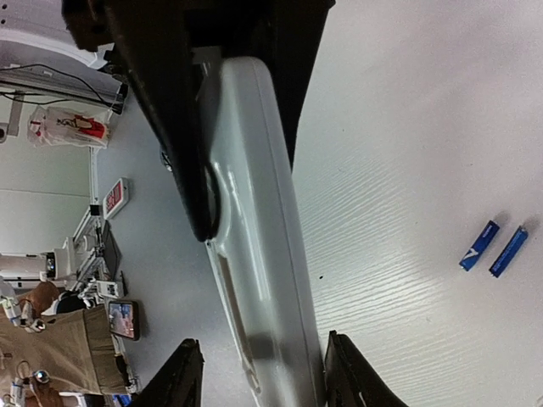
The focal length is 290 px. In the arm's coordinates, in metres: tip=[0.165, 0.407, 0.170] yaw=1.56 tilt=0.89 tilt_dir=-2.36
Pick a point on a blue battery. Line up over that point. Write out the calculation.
Blue battery: at (490, 229)
Where the gripper would land: (263, 352)
Error right in the image ≈ 0.079 m
Error up in the image ≈ 0.040 m
Image right, in the arm's axes = (cos(yaw), sin(yaw)) = (cos(1.56), sin(1.56)) = (0.011, 1.000)
Image up, in the arm's axes = (-sin(yaw), cos(yaw)) = (-1.000, 0.011)
Move = error right * image right + error up * image up = 0.079 * (0.011, 1.000) + 0.040 * (-1.000, 0.011) = (-0.039, 0.079) m
Target = tip + move = (0.165, 0.407) + (-0.039, 0.079) = (0.126, 0.486) m
Distance to move = sqrt((-0.039)^2 + 0.079^2) = 0.088 m
Lined up already (within 0.02 m)? 0.088 >= 0.02, so no
